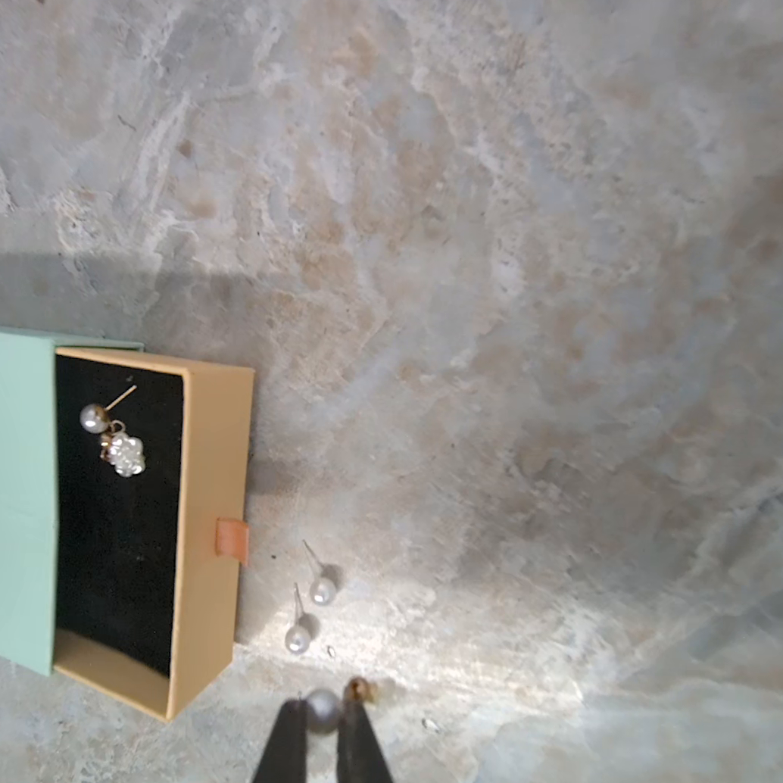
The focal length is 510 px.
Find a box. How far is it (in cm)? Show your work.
Location: (29, 517)
Edges: (19, 663), (57, 335)
Size in pixels = sqrt((57 - 19)^2 + (663 - 335)^2) = 330 px
Actual size: about 9.2 cm
Depth = focal length * actual size / size in pixels = 510 * 9.2 / 330 = 14.2 cm
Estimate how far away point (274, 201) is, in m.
0.145
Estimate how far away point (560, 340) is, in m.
0.122
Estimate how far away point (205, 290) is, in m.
0.156
